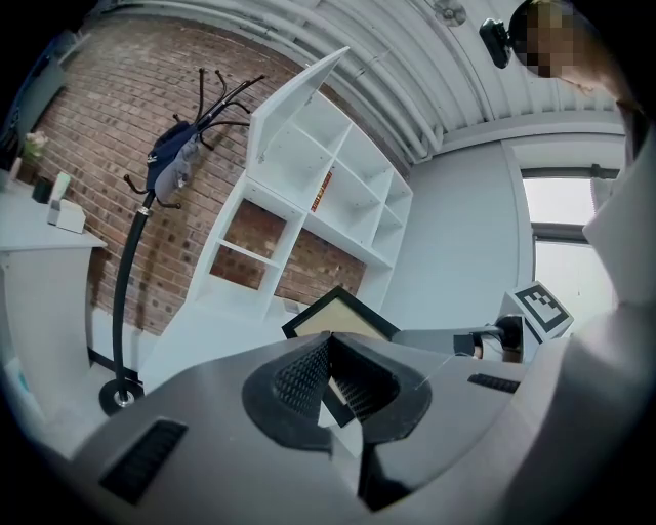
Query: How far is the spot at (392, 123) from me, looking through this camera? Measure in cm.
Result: 118.7 centimeters
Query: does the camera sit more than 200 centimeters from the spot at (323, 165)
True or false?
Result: false
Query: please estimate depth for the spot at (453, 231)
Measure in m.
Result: 1.090 meters
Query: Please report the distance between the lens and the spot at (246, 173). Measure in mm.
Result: 496 millimeters
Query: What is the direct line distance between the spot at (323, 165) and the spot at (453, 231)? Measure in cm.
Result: 115.4 centimeters
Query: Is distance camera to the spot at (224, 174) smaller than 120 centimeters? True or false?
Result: true
